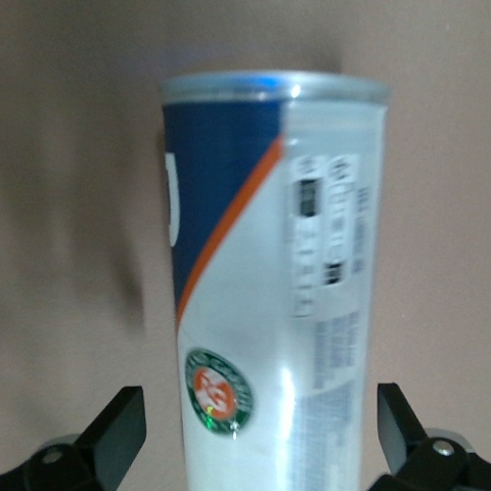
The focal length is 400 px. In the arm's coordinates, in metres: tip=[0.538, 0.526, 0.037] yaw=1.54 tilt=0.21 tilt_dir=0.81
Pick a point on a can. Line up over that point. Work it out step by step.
Can: at (275, 152)
Spot straight below the gripper: (261, 391)
Error right in the picture ≈ 0.003 m
Error up in the picture ≈ 0.096 m
Picture right, in the arm's axes = (cos(yaw), sin(yaw)) = (cos(1.54), sin(1.54)) = (0.031, 1.000)
Picture up, in the arm's axes = (-sin(yaw), cos(yaw)) = (-1.000, 0.031)
Move = error right × picture right + error up × picture up = 0.003 × (0.031, 1.000) + 0.096 × (-1.000, 0.031) = (-0.096, 0.006) m
New position = tip + move = (0.538, 0.526) + (-0.096, 0.006) = (0.442, 0.532) m
Length of the move = √((-0.096)² + 0.006²) = 0.096 m
Lined up to begin with (within 0.02 m)? 0.096 ≥ 0.02, so no
